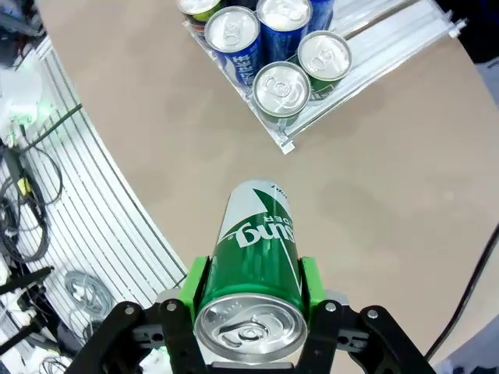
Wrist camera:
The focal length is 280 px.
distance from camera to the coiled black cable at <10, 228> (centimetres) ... 59.6
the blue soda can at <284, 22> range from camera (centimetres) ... 22.9
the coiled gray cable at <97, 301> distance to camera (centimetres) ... 59.5
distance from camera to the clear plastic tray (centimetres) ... 33.9
